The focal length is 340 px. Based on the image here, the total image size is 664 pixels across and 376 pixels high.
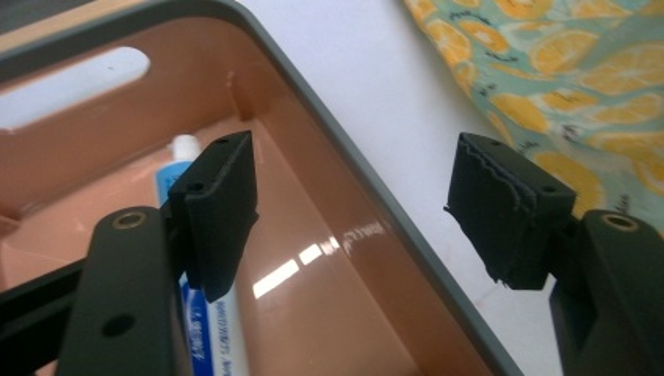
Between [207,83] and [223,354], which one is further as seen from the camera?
[207,83]

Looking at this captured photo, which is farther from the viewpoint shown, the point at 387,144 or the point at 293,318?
the point at 387,144

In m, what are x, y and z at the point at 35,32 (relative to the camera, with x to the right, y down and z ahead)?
(-0.240, -0.126, 0.273)

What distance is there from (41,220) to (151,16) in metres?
0.142

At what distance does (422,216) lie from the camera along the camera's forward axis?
214mm

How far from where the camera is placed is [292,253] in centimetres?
20.1

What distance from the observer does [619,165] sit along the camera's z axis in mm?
177

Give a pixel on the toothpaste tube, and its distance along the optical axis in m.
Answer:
[215,329], 0.147 m

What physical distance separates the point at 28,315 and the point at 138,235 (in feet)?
0.077

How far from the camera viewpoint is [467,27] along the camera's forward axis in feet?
0.883

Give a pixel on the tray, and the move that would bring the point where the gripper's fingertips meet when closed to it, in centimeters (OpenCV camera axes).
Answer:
[376, 227], offset (1.4, 2.1, 3.6)

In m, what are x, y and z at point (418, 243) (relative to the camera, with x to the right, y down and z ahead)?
(0.030, 0.019, 0.118)

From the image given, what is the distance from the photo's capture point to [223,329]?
14.8 centimetres

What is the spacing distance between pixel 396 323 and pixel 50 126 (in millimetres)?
215

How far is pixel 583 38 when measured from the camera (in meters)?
0.256

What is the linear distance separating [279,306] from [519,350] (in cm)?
13.3

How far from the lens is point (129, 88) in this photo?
19.1cm

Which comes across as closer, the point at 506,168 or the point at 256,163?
the point at 506,168

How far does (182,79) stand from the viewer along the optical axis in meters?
0.201
